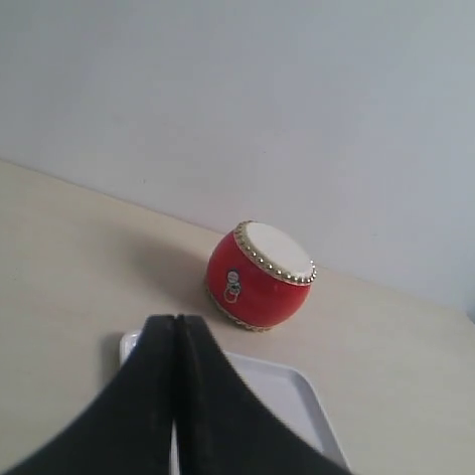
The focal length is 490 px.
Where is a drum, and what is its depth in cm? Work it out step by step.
Pixel: (261, 277)
Endpoints: (219, 243), (297, 309)
Apparent size = sqrt((297 - 219)^2 + (309 - 243)^2) = 102 px
True size ≈ 13.3 cm
Depth = focal length * true size / apparent size = 490 * 13.3 / 102 = 63.9 cm
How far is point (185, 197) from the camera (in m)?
0.797
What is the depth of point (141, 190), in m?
0.780
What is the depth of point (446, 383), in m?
0.789
